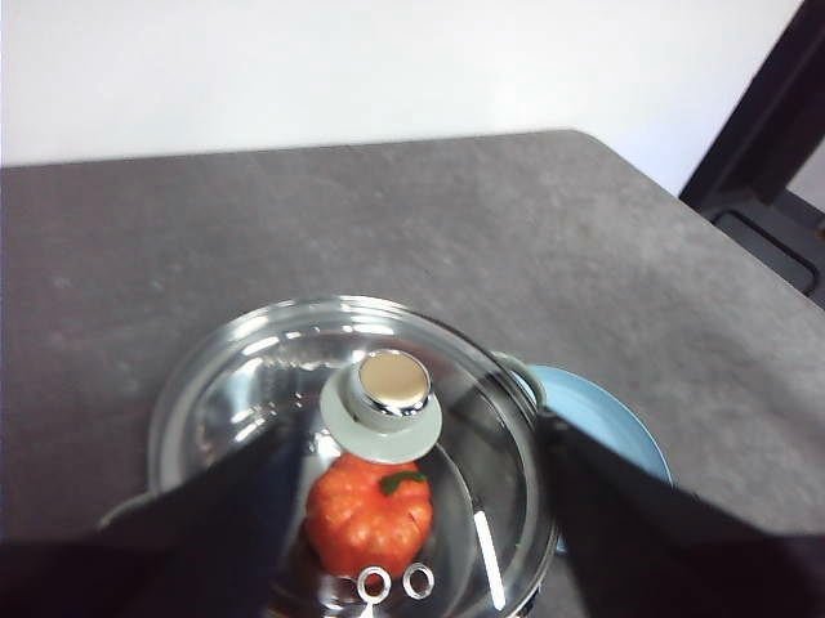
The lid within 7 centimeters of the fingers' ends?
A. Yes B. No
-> B.
